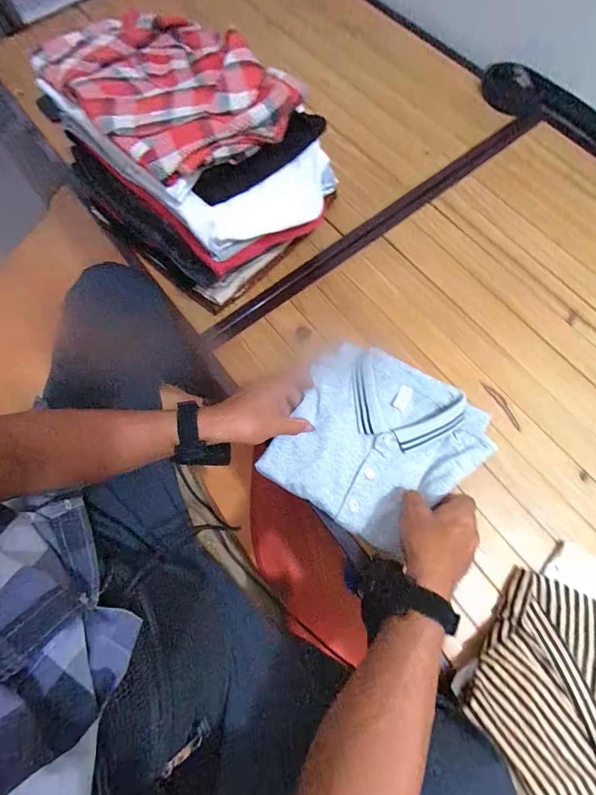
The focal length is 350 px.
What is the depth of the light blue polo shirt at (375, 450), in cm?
46.8
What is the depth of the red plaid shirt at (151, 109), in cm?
39.9
